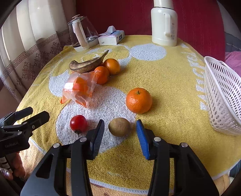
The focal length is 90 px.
### How wide should I open the fingers to get around the brown kiwi @ (119,127) in centimeters? Digits only.
3.0

### What's the camera depth reading for the brown kiwi @ (119,127) in centimeters? Digits only.
11.2

### What depth does the camera see the red tomato @ (78,124) at in centimeters? Digits only.
12.3

